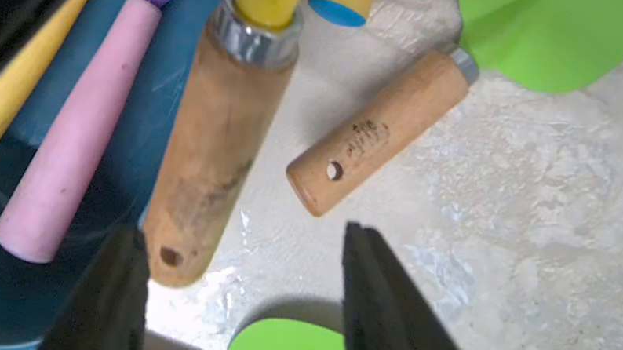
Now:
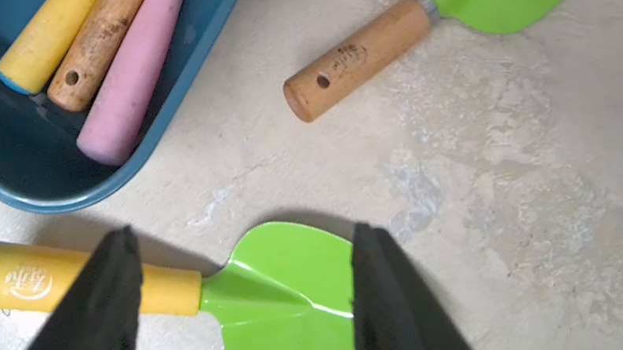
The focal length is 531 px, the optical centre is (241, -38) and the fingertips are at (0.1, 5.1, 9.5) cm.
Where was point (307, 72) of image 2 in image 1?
[315, 155]
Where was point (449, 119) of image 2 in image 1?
[487, 193]
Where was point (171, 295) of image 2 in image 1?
out of view
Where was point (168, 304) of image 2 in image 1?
out of view
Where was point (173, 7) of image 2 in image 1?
[129, 65]
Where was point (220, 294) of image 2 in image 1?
out of view
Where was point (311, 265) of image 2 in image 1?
out of view
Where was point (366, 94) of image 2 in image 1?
[387, 167]
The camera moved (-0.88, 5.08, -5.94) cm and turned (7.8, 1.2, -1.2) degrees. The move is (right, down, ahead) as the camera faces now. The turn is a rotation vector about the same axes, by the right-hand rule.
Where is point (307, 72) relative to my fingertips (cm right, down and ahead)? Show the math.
In image 1: (315, 155)
Lens distortion: small
Corrected for the turn = (315, 155) rotated by (-7.8, -1.2, 1.2) degrees = (303, 243)
Disparity in y = 243 - 72 = 171 px
Pixels from centre = 243 - (-38) = 281 px
Depth = (focal length * move down - pixels from centre * move ahead) / disparity = (531 * 5.08 - 281 * (-5.94)) / 171 = (2697.48 - (-1669.14)) / 171 = 4366.62 / 171 = 25.5 cm
Right of the camera: about 3.2 cm
Down from the camera: about 5.0 cm
From the fingertips = (right, down, depth) - fingertips = (3.2, 5.0, 25.5) - (0.1, 5.1, 9.5) = (3.1, -0.1, 16.0) cm
Is that point where the fingertips would close? no
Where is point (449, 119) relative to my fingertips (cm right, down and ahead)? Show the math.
In image 1: (487, 193)
Lens distortion: small
Corrected for the turn = (487, 193) rotated by (-7.8, -1.2, 1.2) degrees = (485, 288)
Disparity in y = 288 - 119 = 169 px
Pixels from centre = 288 - (-38) = 326 px
Depth = (focal length * move down - pixels from centre * move ahead) / disparity = (531 * 5.08 - 326 * (-5.94)) / 169 = (2697.48 - (-1936.44)) / 169 = 4633.92 / 169 = 27.4 cm
Right of the camera: about 10.8 cm
Down from the camera: about 7.6 cm
From the fingertips = (right, down, depth) - fingertips = (10.8, 7.6, 27.4) - (0.1, 5.1, 9.5) = (10.7, 2.5, 17.9) cm
Is that point where the fingertips would close? no
